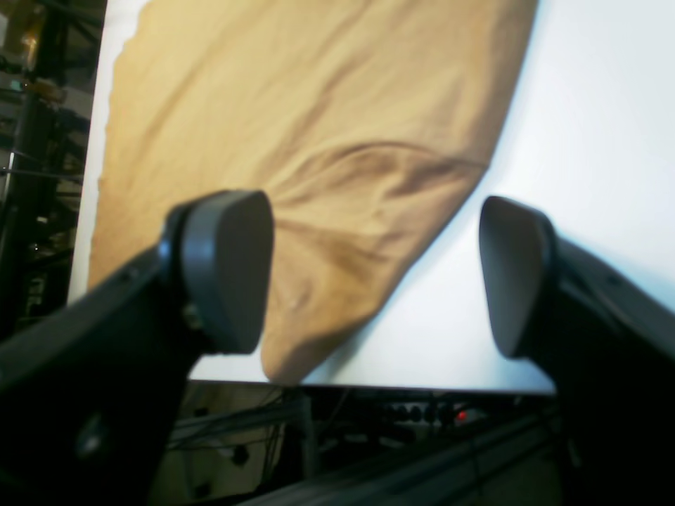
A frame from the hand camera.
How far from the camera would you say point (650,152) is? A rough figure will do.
About 9 centimetres.

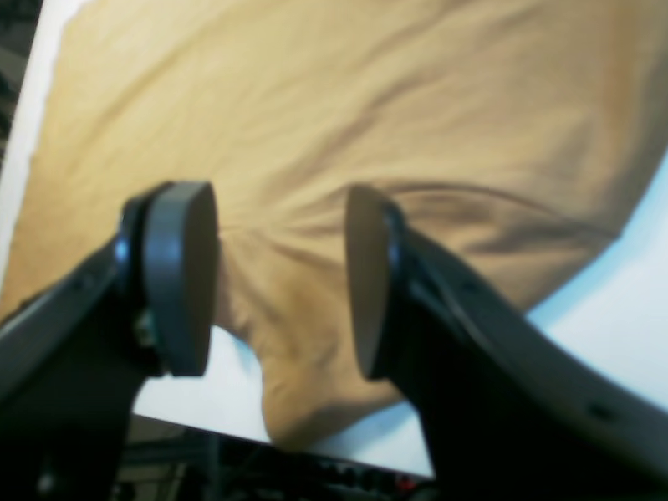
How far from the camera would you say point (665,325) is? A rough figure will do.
About 13 centimetres.

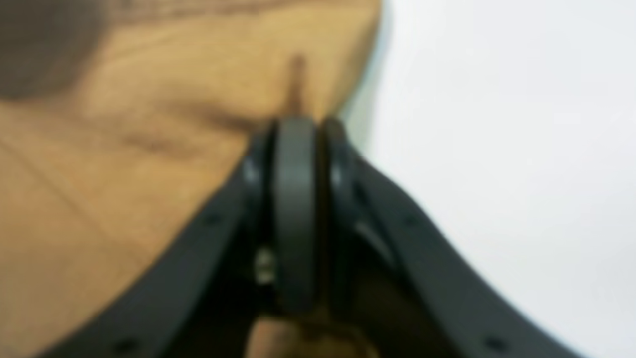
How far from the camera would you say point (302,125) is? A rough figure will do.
About 10 centimetres.

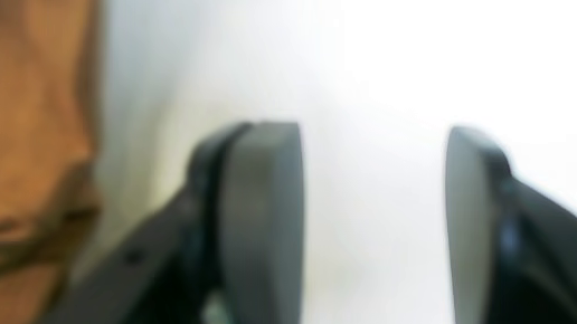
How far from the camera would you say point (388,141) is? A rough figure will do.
About 19 centimetres.

